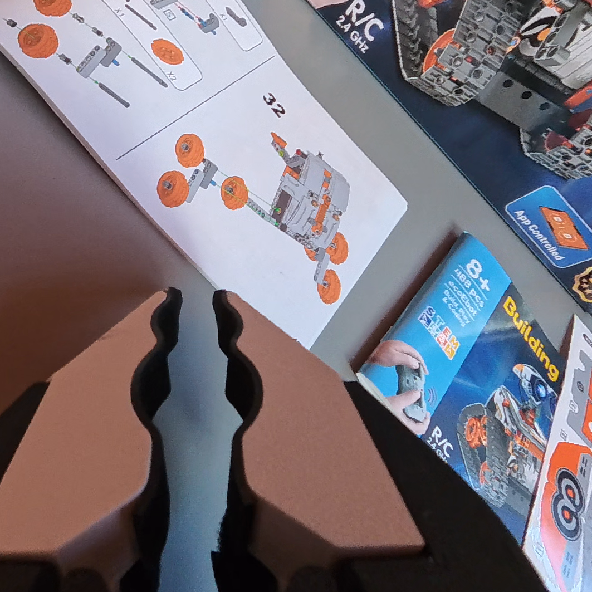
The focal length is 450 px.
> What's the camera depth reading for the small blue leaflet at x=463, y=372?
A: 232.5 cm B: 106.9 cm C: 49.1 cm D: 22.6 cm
D
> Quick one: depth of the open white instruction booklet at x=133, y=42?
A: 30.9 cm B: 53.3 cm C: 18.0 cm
C
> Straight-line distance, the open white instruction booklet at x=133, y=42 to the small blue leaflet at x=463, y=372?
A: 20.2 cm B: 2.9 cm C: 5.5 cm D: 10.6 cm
A
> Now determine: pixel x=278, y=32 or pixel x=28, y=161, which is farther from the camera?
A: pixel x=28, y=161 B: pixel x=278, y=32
B
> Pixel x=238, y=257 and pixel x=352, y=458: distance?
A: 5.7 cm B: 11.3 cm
B
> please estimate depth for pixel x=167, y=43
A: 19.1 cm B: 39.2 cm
A
